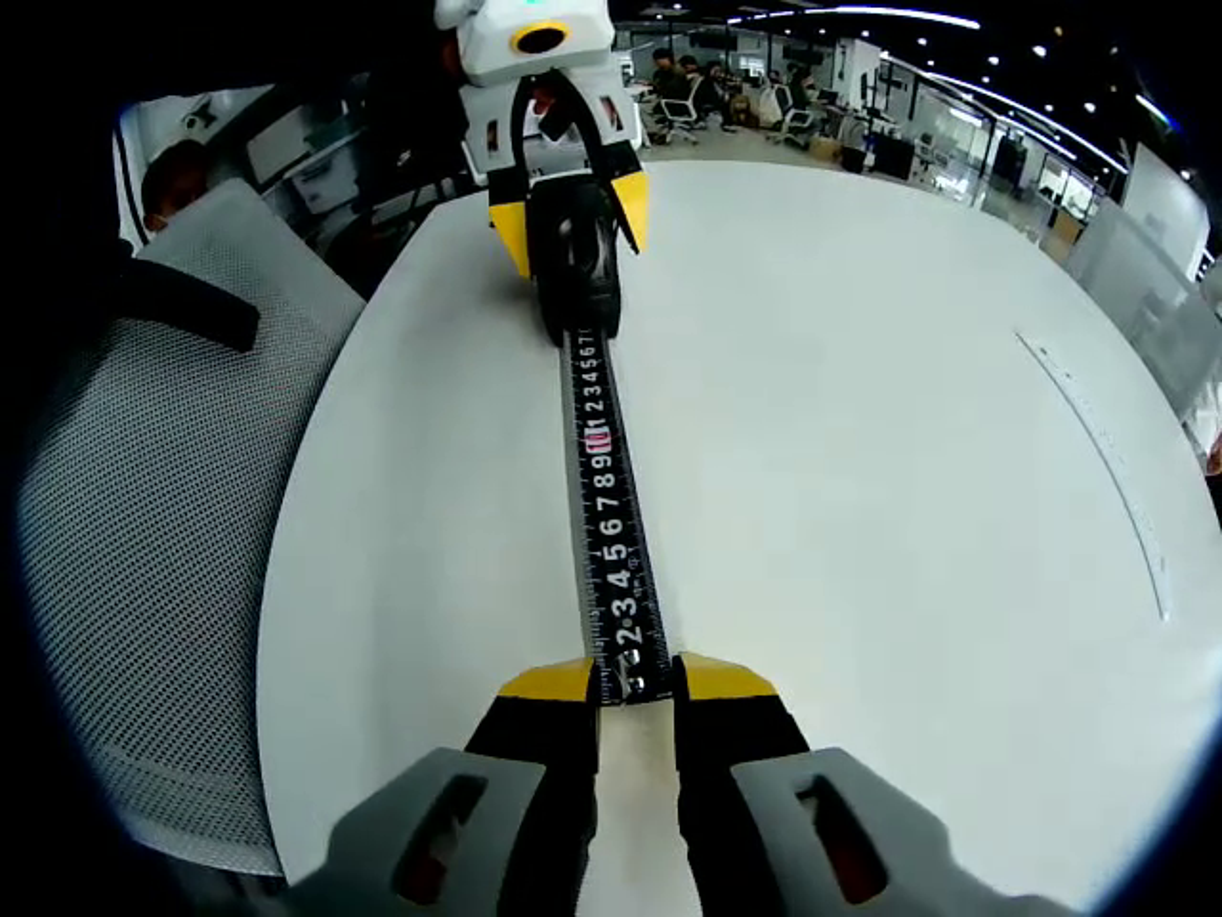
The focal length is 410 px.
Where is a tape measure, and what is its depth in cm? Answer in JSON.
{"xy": [617, 591], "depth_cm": 13.1}
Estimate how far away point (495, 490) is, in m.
0.173
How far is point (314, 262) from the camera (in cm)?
24.2
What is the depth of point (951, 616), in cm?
12.2
